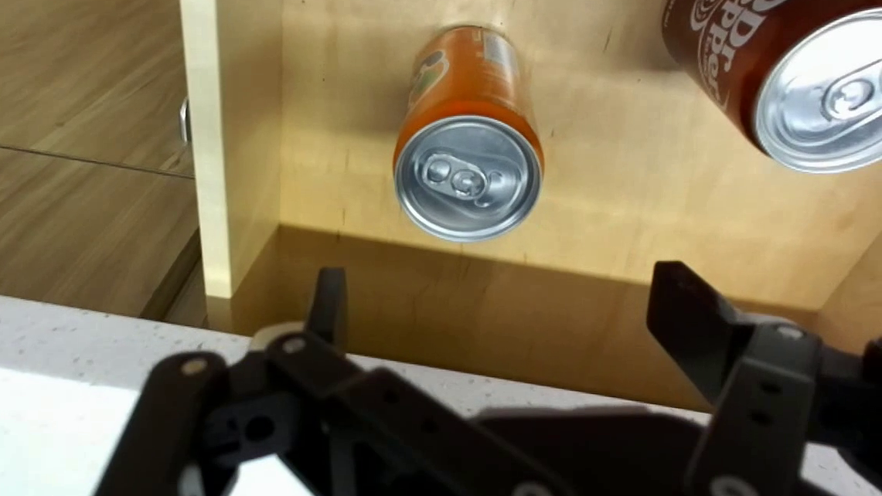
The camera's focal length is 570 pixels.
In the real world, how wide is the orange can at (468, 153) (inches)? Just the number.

2.0

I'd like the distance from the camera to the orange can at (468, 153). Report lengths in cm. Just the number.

20.2

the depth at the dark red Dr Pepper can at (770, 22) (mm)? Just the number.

183

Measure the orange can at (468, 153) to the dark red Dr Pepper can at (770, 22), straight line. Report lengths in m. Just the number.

0.104

